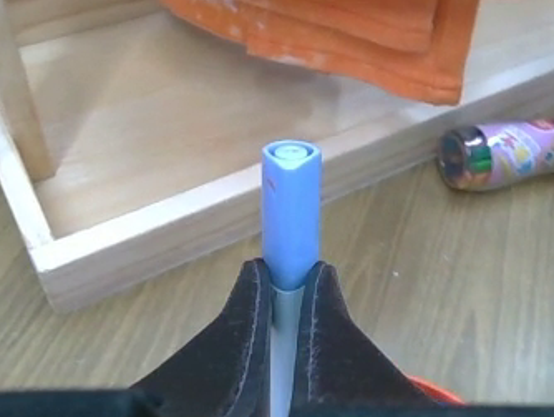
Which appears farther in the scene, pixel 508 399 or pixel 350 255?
pixel 350 255

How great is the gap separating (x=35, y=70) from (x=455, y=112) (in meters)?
0.304

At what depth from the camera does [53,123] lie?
0.459 meters

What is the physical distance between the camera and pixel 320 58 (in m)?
0.401

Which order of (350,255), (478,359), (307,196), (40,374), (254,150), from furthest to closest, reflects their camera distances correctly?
(254,150) → (350,255) → (478,359) → (40,374) → (307,196)

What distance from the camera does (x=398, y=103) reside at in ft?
1.638

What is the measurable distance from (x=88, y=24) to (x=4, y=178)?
0.187 m

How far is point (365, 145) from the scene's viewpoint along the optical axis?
41.1 centimetres

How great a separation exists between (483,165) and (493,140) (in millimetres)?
19

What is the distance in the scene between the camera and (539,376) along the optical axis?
0.384 metres

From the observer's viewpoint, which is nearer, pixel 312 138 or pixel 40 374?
pixel 40 374

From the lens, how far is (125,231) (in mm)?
359

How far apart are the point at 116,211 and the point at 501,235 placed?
0.849 ft

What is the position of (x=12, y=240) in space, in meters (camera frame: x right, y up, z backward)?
(-0.162, -0.019, -0.410)

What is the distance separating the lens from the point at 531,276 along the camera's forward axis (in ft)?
1.389

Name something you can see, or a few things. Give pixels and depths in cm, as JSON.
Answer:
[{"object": "blue cap", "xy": [291, 198], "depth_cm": 12.7}]

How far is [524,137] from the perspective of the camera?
437mm

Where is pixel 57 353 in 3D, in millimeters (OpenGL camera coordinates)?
(-122, -80, -372)
